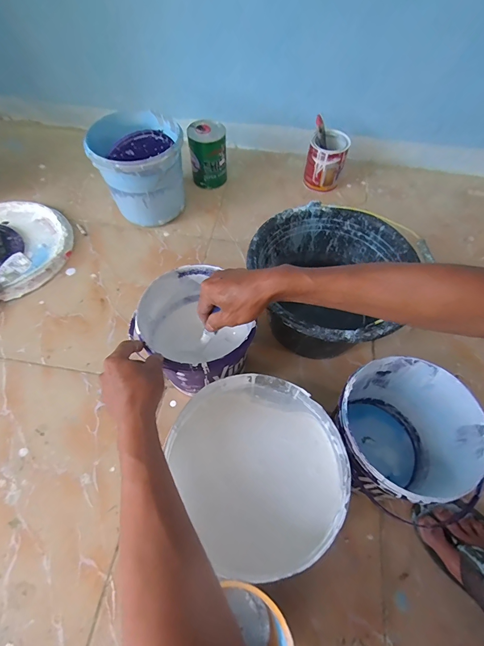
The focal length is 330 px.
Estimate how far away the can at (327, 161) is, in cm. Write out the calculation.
Edges: (334, 129), (315, 191)
Real size: about 17.9 cm
Apparent size = sqrt((334 - 315)^2 + (191 - 129)^2) = 65 px
Depth = focal length * real size / apparent size = 330 * 17.9 / 65 = 90.9 cm
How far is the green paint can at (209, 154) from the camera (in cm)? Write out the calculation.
Edges: (206, 120), (208, 189)
Real size: about 18.9 cm
Apparent size = sqrt((208 - 206)^2 + (189 - 120)^2) = 69 px
Depth = focal length * real size / apparent size = 330 * 18.9 / 69 = 90.4 cm
